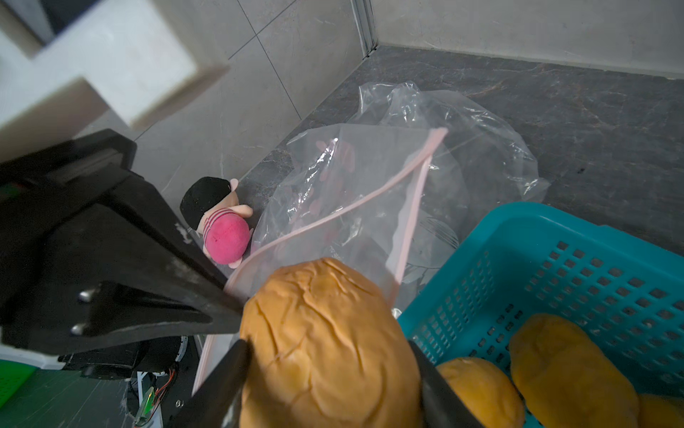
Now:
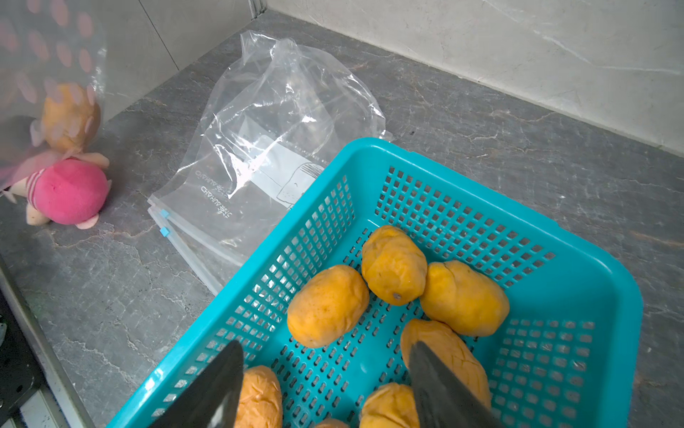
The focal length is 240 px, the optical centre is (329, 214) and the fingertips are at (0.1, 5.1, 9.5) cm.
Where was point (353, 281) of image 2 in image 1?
[501, 392]
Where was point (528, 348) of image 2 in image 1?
out of view
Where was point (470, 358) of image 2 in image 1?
out of view
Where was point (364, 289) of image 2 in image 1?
[519, 405]
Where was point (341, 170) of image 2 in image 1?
[484, 245]
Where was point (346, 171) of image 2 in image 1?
[490, 244]
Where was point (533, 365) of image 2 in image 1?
out of view
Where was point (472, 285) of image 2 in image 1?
out of view
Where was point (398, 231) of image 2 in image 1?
[574, 330]
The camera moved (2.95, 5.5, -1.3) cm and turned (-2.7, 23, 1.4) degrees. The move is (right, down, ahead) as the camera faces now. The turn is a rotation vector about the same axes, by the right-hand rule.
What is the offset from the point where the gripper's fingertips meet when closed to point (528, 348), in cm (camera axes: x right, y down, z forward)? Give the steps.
Match in image 1: out of view, so can't triangulate
Estimated depth: about 21.7 cm
Right of the camera: about 18.1 cm
Down from the camera: about 11.4 cm
From the fingertips = (right, down, depth) - fingertips = (18.1, 11.4, 21.7) - (0.1, 5.1, 9.5) = (18.0, 6.3, 12.2) cm
Is that point where the fingertips would close? no
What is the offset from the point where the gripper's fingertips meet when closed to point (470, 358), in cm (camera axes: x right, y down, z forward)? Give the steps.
Match in image 1: out of view, so can't triangulate
Estimated depth: about 20.8 cm
Right of the camera: about 12.3 cm
Down from the camera: about 11.7 cm
From the fingertips = (right, down, depth) - fingertips = (12.3, 11.7, 20.8) - (0.1, 5.1, 9.5) = (12.2, 6.6, 11.3) cm
Is that point where the fingertips would close? no
